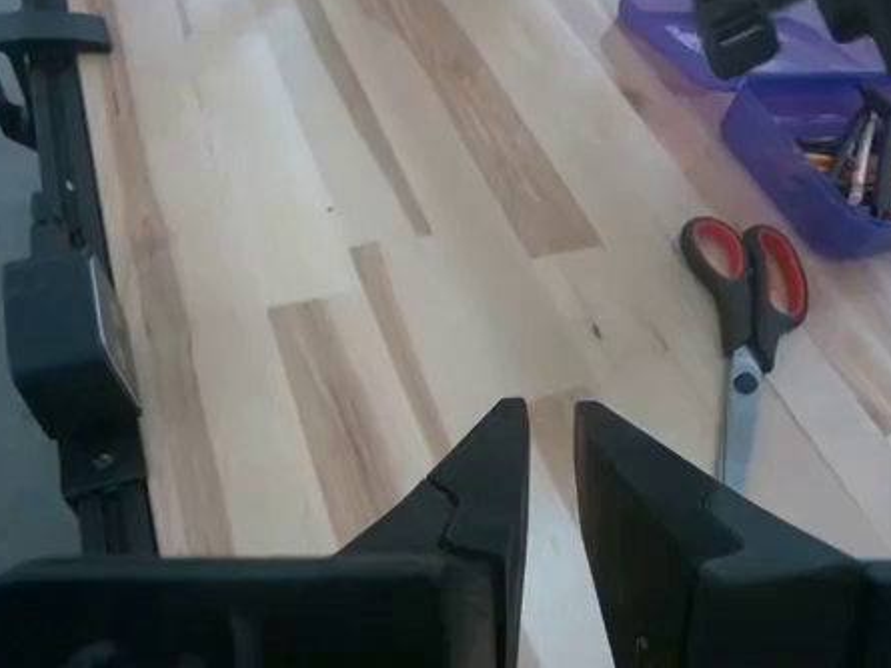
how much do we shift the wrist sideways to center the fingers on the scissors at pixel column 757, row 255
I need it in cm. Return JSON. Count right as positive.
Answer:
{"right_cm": 13.6}
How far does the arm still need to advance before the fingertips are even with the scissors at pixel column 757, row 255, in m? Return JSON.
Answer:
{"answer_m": 0.256}
